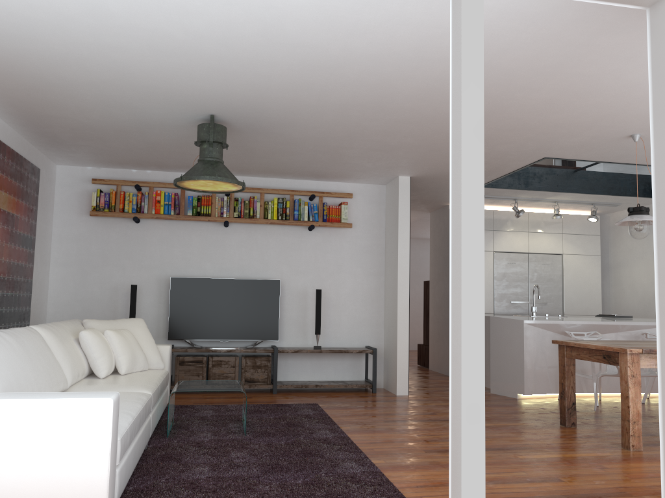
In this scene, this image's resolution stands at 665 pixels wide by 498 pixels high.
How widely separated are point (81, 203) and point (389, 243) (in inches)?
141

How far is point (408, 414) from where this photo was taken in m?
5.35

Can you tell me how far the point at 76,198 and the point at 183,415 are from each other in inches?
118

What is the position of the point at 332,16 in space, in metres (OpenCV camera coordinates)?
(0.00, -1.21, 2.99)

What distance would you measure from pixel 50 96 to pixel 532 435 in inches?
179

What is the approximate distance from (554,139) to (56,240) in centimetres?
529

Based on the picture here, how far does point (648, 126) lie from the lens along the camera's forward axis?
469cm

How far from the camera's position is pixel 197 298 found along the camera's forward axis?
21.3ft

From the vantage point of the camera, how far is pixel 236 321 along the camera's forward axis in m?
6.54

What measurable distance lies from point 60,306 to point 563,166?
20.5 ft

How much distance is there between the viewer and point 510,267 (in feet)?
27.9

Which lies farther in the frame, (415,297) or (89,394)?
(415,297)

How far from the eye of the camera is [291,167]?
6389 mm

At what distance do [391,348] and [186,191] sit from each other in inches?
119

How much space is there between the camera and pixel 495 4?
9.33ft

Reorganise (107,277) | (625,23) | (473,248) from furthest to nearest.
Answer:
(107,277)
(625,23)
(473,248)

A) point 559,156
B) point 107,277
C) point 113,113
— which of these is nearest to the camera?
point 113,113

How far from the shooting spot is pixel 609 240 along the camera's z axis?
901cm

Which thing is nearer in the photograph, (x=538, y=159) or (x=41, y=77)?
(x=41, y=77)

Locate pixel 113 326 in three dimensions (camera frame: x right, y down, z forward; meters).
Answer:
(-1.91, 0.68, 5.03)

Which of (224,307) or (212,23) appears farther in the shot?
(224,307)

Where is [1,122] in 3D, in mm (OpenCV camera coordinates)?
(-2795, -1067, 4865)

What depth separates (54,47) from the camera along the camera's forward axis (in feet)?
11.3
